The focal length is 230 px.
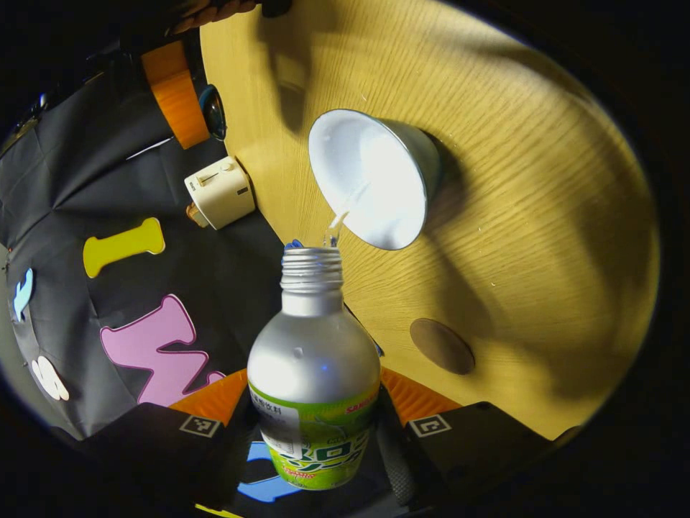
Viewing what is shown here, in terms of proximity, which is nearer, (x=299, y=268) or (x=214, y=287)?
(x=299, y=268)

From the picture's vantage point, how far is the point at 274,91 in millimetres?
191

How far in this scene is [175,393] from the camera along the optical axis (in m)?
0.339

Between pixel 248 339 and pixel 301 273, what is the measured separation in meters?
0.528

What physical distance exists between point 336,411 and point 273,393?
0.026 m

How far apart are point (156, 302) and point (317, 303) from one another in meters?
0.612

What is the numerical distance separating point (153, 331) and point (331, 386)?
22.89 inches

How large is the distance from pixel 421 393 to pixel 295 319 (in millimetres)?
76

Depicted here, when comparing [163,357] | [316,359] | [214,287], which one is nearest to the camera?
[316,359]

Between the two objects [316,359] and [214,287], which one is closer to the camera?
[316,359]

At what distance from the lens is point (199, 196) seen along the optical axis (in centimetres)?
48.2

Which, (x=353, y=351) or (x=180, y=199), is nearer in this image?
(x=353, y=351)

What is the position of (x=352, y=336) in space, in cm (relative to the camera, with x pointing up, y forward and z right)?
(-3.5, 8.7, 0.4)

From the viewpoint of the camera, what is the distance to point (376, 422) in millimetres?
83

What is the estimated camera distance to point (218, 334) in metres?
0.478

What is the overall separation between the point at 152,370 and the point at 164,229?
43.7 centimetres

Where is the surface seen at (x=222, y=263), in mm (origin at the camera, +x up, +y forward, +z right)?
(-14, 573, -338)

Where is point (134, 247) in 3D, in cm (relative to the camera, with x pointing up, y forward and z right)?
(4.1, 43.9, -58.2)

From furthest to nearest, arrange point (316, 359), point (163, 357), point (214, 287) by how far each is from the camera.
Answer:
point (214, 287) → point (163, 357) → point (316, 359)

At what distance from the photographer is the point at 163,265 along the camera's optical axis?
48.9cm

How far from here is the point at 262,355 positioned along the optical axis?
0.258 ft

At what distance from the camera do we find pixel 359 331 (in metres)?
0.093

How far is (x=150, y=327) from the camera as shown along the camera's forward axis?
39.3 centimetres
